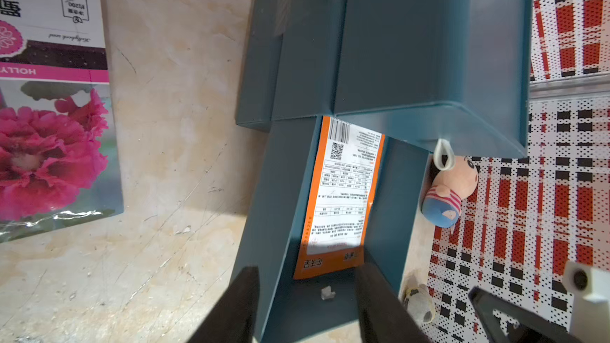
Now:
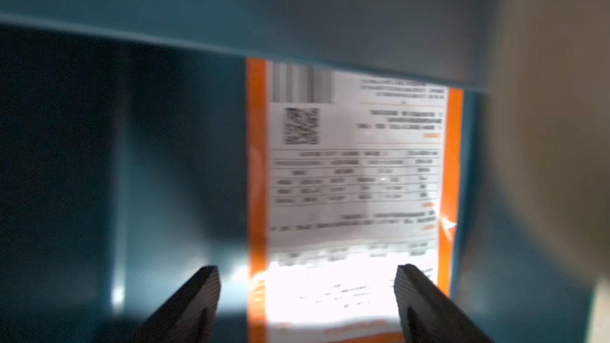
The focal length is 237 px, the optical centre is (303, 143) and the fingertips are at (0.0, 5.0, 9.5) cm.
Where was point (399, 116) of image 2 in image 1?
[364, 153]
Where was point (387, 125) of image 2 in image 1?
[361, 156]
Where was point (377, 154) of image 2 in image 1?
[356, 167]
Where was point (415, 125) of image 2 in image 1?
[368, 157]
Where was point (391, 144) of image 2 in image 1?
[360, 164]
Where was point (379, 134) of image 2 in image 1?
[358, 159]
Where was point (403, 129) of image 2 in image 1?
[364, 159]
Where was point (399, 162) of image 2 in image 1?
[361, 172]
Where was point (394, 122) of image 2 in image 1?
[363, 155]
